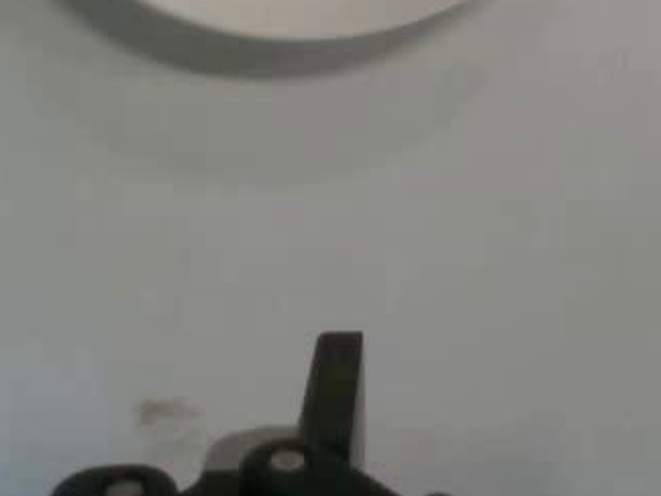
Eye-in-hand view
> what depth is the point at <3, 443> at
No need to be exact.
The point at <3, 443> sits about 0.34 meters away.
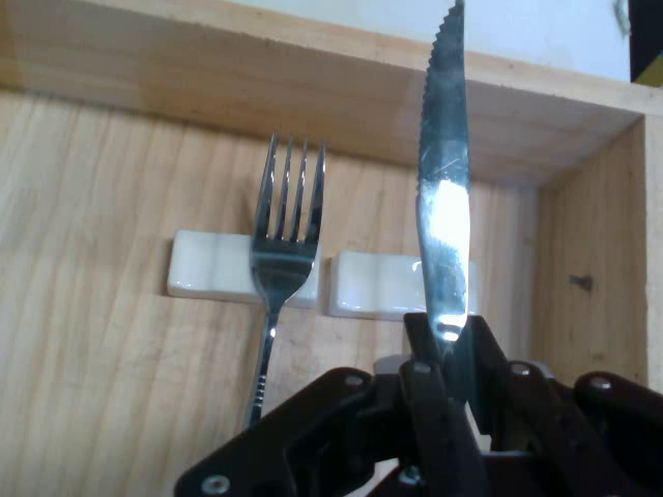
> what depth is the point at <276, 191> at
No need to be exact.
The point at <276, 191> sits about 0.34 meters away.
